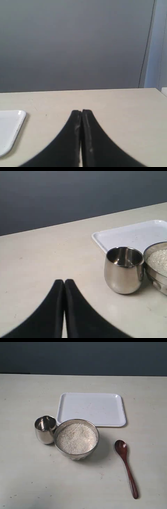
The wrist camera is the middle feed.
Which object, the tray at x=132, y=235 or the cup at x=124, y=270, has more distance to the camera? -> The tray, by depth.
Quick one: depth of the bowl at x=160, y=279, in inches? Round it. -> 13 in, roughly.
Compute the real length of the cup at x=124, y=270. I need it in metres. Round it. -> About 0.11 m.
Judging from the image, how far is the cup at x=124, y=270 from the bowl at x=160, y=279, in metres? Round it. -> My estimate is 0.07 m.
